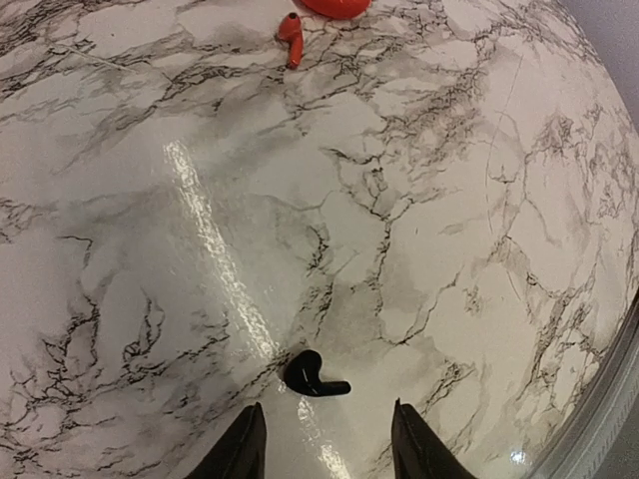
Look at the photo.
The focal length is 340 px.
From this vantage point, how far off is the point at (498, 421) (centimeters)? I'd estimate 17.2 centimeters.
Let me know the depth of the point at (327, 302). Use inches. I'd estimate 5.8 inches.
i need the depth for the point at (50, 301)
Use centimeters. 10.5 centimeters.
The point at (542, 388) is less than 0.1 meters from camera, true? No.
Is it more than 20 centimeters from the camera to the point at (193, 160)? No.
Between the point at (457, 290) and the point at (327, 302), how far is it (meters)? approx 0.076 meters
